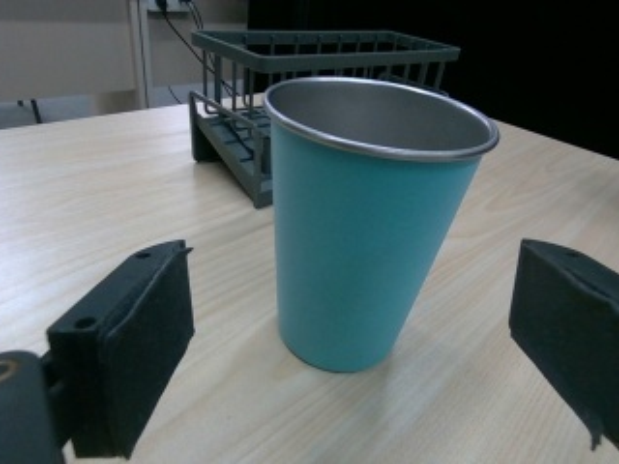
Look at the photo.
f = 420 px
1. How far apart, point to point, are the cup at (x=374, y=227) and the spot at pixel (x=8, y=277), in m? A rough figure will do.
roughly 0.19 metres
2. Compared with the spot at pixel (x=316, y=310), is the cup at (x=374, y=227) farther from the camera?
no
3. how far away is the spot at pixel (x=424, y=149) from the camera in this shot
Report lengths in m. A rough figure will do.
Estimated at 0.18 metres.
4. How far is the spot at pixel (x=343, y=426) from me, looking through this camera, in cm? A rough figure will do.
It's about 17 centimetres away.
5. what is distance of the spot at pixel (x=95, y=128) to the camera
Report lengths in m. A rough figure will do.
It's roughly 0.40 metres from the lens.
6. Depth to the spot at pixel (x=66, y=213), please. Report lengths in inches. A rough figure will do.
Approximately 11 inches.
